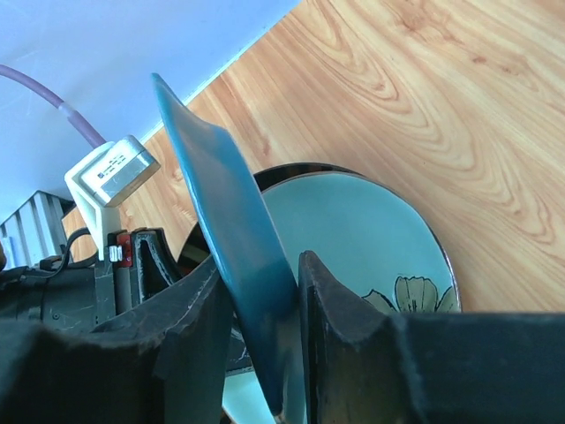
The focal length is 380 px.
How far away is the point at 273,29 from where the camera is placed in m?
0.390

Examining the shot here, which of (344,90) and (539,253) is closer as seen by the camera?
(539,253)

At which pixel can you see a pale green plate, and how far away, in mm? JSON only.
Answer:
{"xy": [361, 230], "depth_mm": 271}

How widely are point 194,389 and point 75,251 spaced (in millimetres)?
423

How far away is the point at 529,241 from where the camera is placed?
253 millimetres

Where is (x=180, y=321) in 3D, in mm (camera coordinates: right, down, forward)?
(-20, 22, 76)

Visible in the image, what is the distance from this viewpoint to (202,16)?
1.293ft

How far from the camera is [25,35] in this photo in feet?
1.095

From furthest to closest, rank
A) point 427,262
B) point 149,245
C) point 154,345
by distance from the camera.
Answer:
point 427,262, point 149,245, point 154,345

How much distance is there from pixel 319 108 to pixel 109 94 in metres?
0.238

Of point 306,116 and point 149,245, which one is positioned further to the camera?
point 306,116

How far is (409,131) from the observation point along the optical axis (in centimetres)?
30.5

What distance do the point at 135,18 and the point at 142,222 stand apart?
7.95 inches

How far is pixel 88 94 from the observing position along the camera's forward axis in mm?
406

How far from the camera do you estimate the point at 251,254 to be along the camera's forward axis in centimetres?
11.8

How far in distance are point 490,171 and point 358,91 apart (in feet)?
0.419

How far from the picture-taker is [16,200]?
48.0 cm

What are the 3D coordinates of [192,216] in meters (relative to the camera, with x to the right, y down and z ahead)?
(-0.089, 0.005, 0.375)
